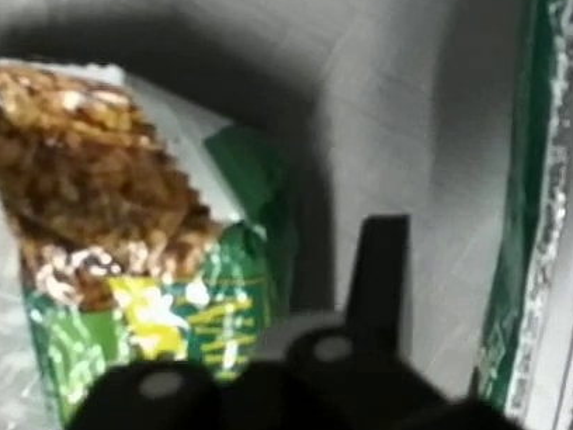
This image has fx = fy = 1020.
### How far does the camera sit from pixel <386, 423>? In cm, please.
approx. 10.3 cm

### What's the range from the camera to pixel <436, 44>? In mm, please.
approx. 166 mm

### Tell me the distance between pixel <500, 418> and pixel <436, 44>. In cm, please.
approx. 8.5 cm

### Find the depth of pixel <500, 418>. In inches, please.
approx. 3.8 in

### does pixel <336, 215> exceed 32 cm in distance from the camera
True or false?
false

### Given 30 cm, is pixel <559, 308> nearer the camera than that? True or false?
true

